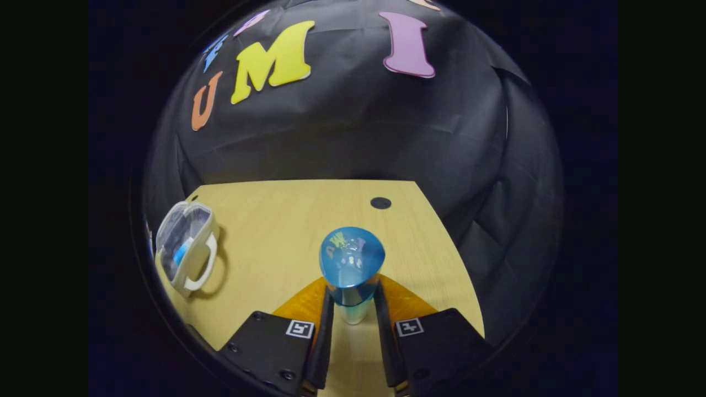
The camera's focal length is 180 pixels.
[request] Of the spot at x=253, y=208 and the spot at x=220, y=275, which one is farther from the camera?
[reply] The spot at x=253, y=208
[request] Of the spot at x=263, y=258 and the spot at x=422, y=212, which one is farther from the camera?
[reply] The spot at x=422, y=212
[request] Of the spot at x=471, y=192 and the spot at x=447, y=226, which one is farther from the camera?
[reply] The spot at x=447, y=226
[request] What's the distance from my viewpoint to the spot at x=459, y=104?
[reply] 369 mm
[request] Please compute the straight-line distance between the spot at x=471, y=192 and the spot at x=447, y=226.
[reply] 188 mm
